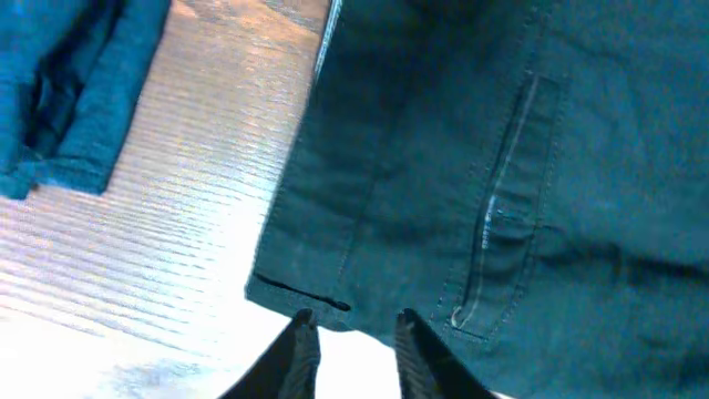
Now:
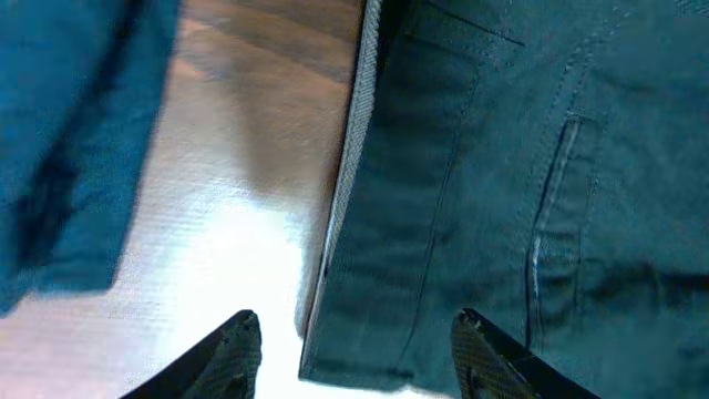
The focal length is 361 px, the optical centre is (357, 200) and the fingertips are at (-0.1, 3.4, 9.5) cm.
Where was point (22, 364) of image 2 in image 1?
[31, 246]
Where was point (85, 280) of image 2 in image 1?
[84, 178]
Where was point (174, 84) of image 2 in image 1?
[174, 21]
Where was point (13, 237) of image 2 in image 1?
[20, 116]
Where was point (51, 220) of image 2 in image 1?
[60, 117]
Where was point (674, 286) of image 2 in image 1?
[641, 268]
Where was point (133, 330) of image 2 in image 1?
[120, 232]
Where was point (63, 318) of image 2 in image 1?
[64, 211]
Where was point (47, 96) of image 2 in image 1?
[57, 4]
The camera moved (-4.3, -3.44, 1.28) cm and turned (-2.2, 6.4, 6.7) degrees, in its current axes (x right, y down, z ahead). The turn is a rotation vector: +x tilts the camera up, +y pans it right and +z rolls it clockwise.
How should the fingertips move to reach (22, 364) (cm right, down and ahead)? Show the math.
Same point in image 1: (31, 246)
Lens distortion: small
Without the rotation = (31, 246) rotated by (2.2, -6.4, -6.7) degrees = (-40, 281)
Parallax in y = 281 - 364 = -83 px
Pixels from centre = 281 - 200 = 81 px
Depth = (focal length * move down - pixels from centre * move ahead) / parallax = (361 * (-3.44) - 81 * 1.28) / (-83) = (-1241.84 - 103.68) / (-83) = -1345.52 / (-83) = 16.2 cm
Right of the camera: about -15.2 cm
Down from the camera: about 7.4 cm
From the fingertips = (right, down, depth) - fingertips = (-15.2, 7.4, 16.2) - (-0.1, 3.4, 9.5) = (-15.1, 4.0, 6.7) cm
Between the fingers? no
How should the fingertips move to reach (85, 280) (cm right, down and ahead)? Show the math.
Same point in image 1: (84, 178)
Lens distortion: small
Without the rotation = (84, 178) rotated by (2.2, -6.4, -6.7) degrees = (12, 199)
Parallax in y = 199 - 280 = -81 px
Pixels from centre = 199 - 200 = -1 px
Depth = (focal length * move down - pixels from centre * move ahead) / parallax = (361 * (-3.44) - (-1) * 1.28) / (-81) = (-1241.84 - (-1.28)) / (-81) = -1240.56 / (-81) = 15.3 cm
Right of the camera: about -11.7 cm
Down from the camera: about 3.5 cm
From the fingertips = (right, down, depth) - fingertips = (-11.7, 3.5, 15.3) - (-0.1, 3.4, 9.5) = (-11.6, 0.1, 5.8) cm
Between the fingers? no
